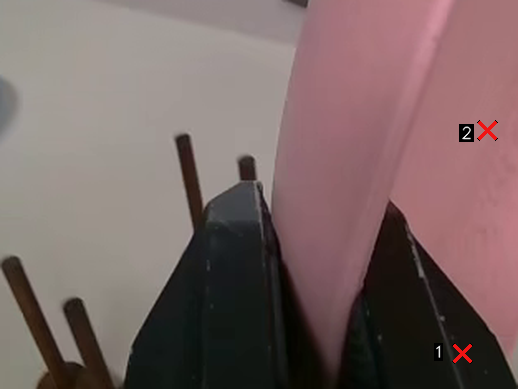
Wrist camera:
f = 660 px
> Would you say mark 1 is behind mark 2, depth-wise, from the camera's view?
no
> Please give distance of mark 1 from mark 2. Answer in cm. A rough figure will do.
about 12 centimeters
